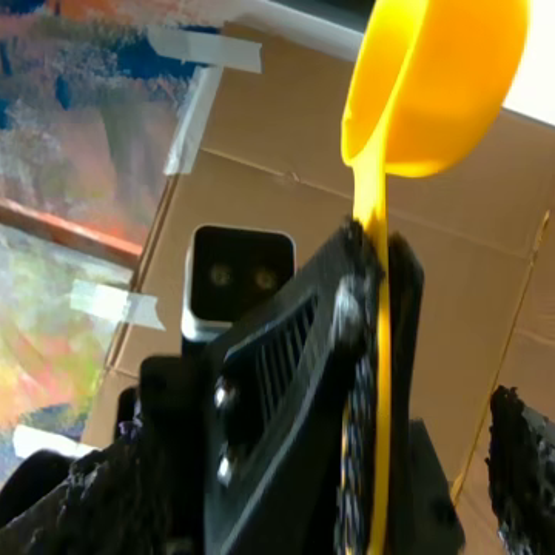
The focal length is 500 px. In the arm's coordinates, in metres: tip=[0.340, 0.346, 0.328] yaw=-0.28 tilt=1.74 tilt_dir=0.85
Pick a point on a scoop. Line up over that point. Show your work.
Scoop: pixel (443, 45)
Going straight down, the gripper lands at: (309, 458)
Offset right in the picture ≈ 0.082 m
Offset up in the picture ≈ -0.003 m
Picture right, in the arm's axes = (cos(yaw), sin(yaw)) = (cos(-0.28), sin(-0.28)) = (0.961, -0.276)
Picture up, in the arm's axes = (-sin(yaw), cos(yaw)) = (0.276, 0.961)
Move = offset right · picture right + offset up · picture up = 0.082 · (0.961, -0.276) + (-0.003) · (0.276, 0.961) = (0.078, -0.026) m
Goal = tip + move = (0.340, 0.346) + (0.078, -0.026) = (0.418, 0.320) m
Length of the move = √(0.078² + (-0.026)²) = 0.082 m
Already lined up (within 0.02 m)? 0.082 ≥ 0.02, so no
